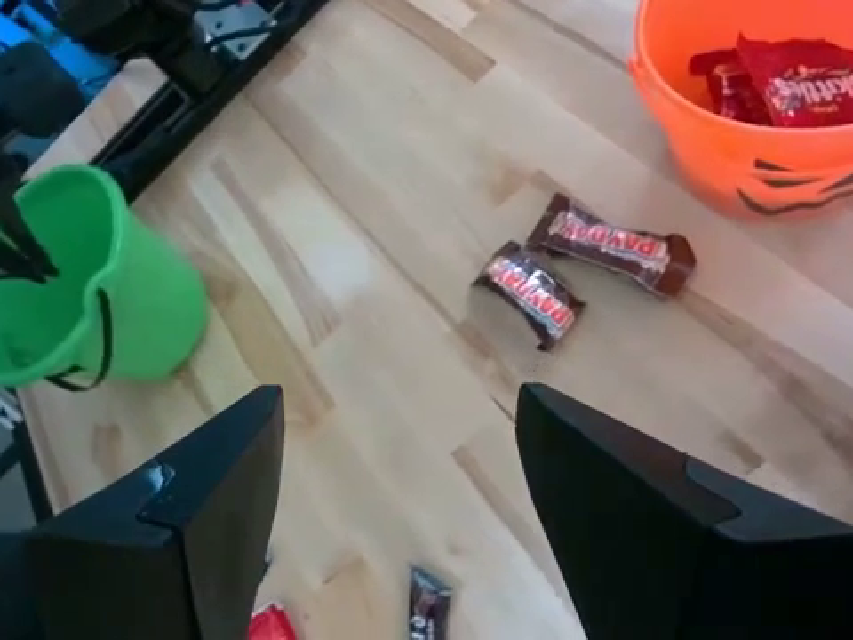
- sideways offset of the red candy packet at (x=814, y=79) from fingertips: right: 23.4 cm
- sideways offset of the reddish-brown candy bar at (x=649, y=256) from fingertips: right: 15.7 cm
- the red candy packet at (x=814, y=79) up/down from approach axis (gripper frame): up: 6.8 cm
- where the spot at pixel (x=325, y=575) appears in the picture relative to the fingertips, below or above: below
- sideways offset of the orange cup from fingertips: right: 18.1 cm
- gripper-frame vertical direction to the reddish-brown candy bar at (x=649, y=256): down
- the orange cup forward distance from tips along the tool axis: 17.9 cm
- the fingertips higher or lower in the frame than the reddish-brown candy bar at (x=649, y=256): lower
